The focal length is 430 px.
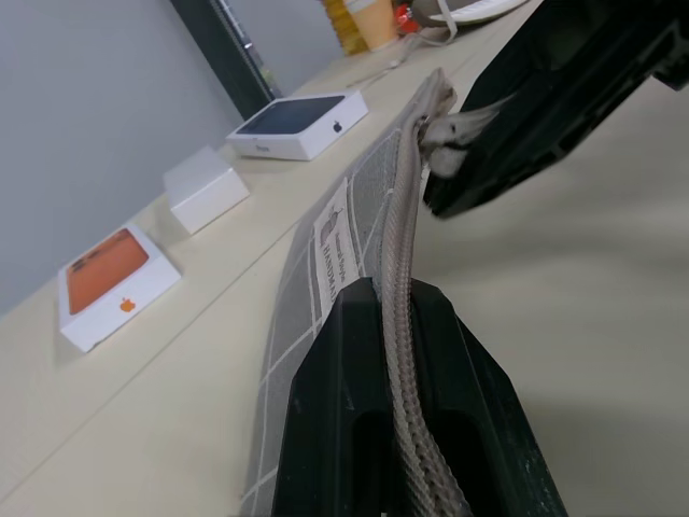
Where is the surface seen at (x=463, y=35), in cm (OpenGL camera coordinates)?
(14.7, 28.1, -52.3)

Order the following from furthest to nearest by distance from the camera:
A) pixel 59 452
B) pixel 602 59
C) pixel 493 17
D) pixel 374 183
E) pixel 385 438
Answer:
pixel 493 17 → pixel 59 452 → pixel 374 183 → pixel 602 59 → pixel 385 438

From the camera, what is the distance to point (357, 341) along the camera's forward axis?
67 mm

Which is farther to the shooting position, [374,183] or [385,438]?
[374,183]

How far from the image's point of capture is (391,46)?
633 millimetres

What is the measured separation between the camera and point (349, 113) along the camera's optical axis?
436mm

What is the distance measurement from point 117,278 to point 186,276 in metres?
0.054

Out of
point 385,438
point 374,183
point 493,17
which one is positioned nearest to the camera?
point 385,438

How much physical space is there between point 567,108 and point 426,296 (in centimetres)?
6.3

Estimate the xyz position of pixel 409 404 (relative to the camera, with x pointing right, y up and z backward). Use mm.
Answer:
(9, -21, -62)

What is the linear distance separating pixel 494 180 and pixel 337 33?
0.699 metres

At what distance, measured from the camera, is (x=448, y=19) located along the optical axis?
1.536 feet

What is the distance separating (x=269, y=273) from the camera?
29.8 centimetres

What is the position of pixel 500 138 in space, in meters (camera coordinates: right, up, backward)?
(0.040, 0.031, -0.108)

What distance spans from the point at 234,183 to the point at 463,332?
37.7 cm

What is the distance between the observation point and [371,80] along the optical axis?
55.2 cm

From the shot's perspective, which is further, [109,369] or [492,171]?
[109,369]

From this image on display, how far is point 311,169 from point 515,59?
0.309 m

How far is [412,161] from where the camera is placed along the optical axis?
0.103m

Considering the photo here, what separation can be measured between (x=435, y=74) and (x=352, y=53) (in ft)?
2.181

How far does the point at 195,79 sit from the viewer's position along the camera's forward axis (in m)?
0.866

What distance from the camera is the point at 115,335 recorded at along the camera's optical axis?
0.328 meters

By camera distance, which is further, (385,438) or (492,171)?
(492,171)
